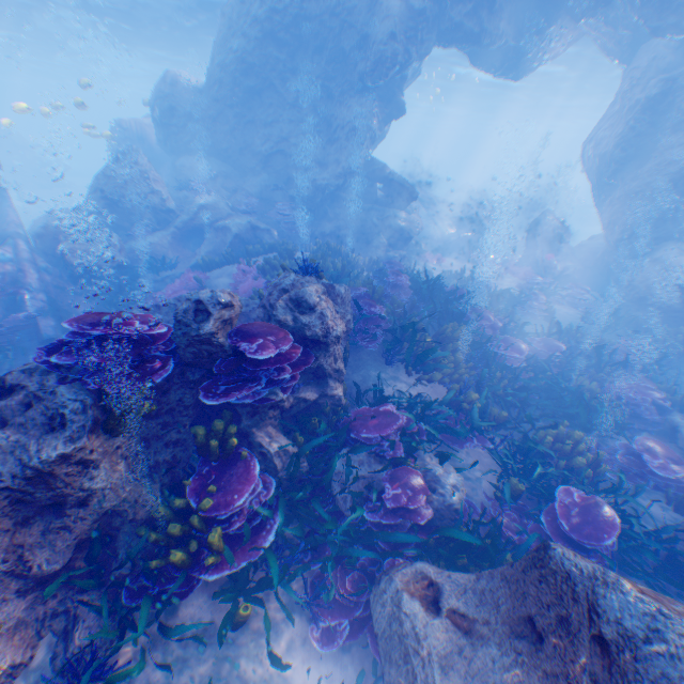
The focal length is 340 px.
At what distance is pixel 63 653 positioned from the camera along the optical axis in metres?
3.45

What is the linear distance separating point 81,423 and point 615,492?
8.34m

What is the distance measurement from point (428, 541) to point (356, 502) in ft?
4.06

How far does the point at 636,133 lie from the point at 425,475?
17.8 m

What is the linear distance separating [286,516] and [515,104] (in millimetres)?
53503

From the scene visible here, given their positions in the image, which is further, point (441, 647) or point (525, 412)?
point (525, 412)

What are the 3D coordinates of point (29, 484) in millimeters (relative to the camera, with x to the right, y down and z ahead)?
(-3128, 1428, 3422)

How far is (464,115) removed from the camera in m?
54.9

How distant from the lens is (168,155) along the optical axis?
66.6 feet

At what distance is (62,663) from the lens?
11.2 feet

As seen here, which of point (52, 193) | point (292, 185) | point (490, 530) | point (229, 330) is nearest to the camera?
point (229, 330)

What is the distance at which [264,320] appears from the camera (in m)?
6.30

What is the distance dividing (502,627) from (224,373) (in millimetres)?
4489

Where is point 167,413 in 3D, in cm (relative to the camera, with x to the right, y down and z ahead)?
(-246, 100, 482)

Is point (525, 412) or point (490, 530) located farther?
point (525, 412)

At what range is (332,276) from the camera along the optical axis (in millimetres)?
10523

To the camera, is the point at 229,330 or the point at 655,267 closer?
the point at 229,330

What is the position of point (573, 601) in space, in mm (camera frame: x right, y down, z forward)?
(2163, 2423, 3197)

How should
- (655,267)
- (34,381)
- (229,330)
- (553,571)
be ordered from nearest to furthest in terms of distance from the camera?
1. (553,571)
2. (34,381)
3. (229,330)
4. (655,267)

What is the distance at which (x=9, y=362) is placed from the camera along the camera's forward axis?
9.51 metres

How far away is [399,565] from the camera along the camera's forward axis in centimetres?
452

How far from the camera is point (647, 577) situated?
5.21m

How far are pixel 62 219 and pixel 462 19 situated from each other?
55.4 feet
